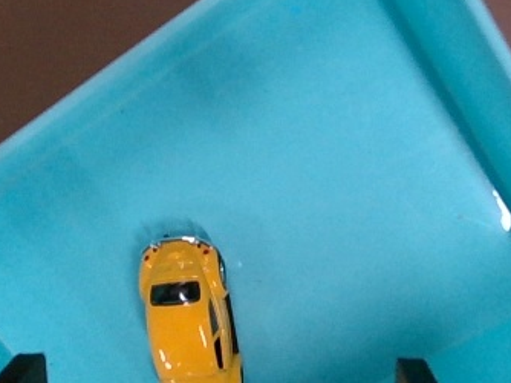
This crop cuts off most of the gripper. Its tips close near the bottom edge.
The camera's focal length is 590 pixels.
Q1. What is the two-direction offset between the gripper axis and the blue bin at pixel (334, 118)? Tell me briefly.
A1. Move 4.8 centimeters right and 6.2 centimeters up.

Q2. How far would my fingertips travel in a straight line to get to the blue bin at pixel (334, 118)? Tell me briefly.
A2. I'd put it at 17.3 centimeters.

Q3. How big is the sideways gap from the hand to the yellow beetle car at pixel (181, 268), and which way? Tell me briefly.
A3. 3.2 centimeters left, more or less.

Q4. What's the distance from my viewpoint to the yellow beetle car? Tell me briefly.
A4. Roughly 31.2 centimeters.

